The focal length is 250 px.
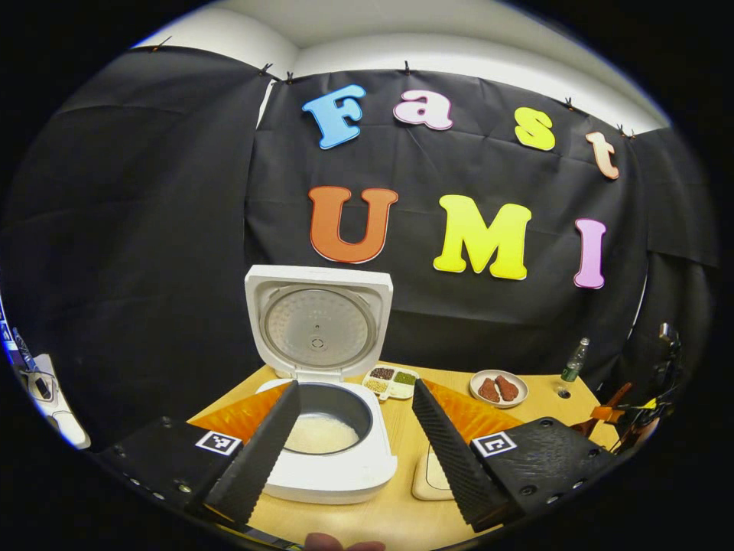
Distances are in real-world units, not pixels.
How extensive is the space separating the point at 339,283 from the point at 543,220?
772 millimetres

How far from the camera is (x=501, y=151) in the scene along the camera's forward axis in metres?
0.66

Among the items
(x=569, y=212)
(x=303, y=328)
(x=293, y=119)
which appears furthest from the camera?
(x=293, y=119)

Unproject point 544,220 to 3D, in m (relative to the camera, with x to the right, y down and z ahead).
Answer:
(0.622, -0.225, 0.670)

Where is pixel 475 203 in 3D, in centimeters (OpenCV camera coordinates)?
(36.1, -27.1, 72.2)

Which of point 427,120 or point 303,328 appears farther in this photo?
point 427,120

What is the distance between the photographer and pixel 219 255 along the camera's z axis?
738mm

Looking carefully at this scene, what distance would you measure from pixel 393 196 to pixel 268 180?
46.7 cm

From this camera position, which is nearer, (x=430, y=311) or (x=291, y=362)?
(x=291, y=362)

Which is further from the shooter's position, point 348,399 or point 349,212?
point 349,212

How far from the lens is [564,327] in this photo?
2.220ft

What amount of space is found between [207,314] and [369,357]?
2.142 ft

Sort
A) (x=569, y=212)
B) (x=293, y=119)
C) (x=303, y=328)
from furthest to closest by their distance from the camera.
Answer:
(x=293, y=119) > (x=569, y=212) > (x=303, y=328)

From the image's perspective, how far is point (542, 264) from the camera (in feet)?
2.27

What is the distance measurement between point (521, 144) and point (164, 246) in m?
1.26

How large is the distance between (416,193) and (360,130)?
1.146 ft

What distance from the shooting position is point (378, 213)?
0.79m

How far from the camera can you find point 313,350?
0.39 m

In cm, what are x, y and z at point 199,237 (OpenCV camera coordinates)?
(-55.4, -14.5, 66.0)

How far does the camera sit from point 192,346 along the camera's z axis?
2.175 ft

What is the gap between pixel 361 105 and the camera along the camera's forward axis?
71.9 centimetres

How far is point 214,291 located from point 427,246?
2.471ft

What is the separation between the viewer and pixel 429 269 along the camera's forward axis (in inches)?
30.84
